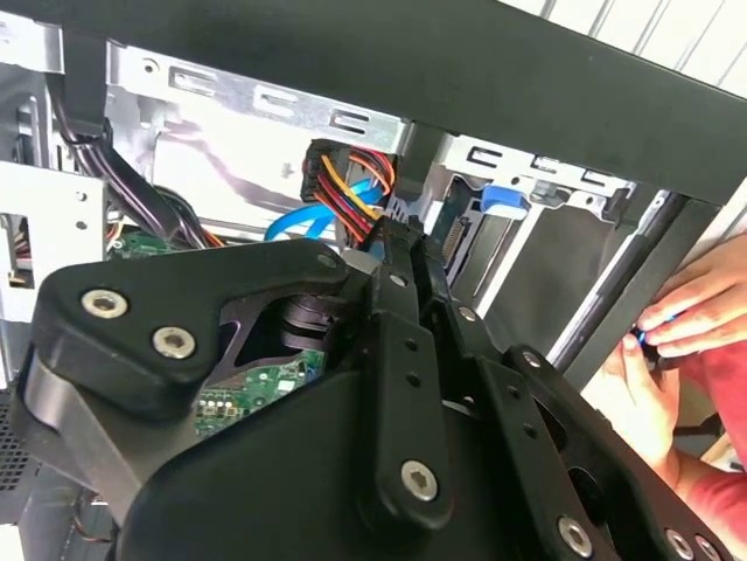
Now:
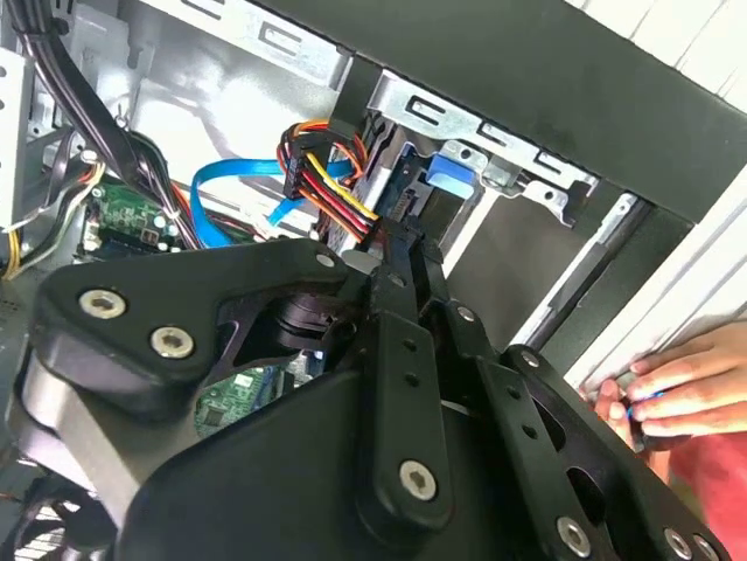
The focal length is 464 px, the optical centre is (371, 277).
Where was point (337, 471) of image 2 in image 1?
on the gripper
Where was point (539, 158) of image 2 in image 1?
[585, 176]
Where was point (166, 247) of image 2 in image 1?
hidden
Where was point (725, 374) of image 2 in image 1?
[726, 292]
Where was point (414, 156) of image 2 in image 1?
[466, 188]
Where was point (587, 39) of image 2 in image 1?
[628, 73]
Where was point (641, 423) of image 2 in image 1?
[656, 347]
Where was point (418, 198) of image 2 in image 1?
[472, 223]
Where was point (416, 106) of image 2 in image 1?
[475, 155]
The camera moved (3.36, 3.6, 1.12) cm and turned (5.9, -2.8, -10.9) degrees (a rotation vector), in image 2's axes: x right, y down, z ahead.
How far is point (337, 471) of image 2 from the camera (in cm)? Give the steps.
Match in image 1: it moves with the camera, so can't triangulate
Estimated depth ≈ 6.9 cm
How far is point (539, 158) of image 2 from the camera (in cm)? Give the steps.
Match in image 1: (585, 176)
Lens distortion: small
With the camera's turn undone = (585, 176) rotated by (-5.9, 2.8, 10.9) degrees = (621, 268)
Parallax in y = 268 − 158 = 110 px
Pixels from centre = 268 − 277 = -9 px
Depth = (focal length × move down − pixels from centre × move ahead) / parallax = (464 × 3.6 − (-9) × 1.12) / 110 = (1670.4 − (-10.08)) / 110 = 1680.48 / 110 = 15.3 cm
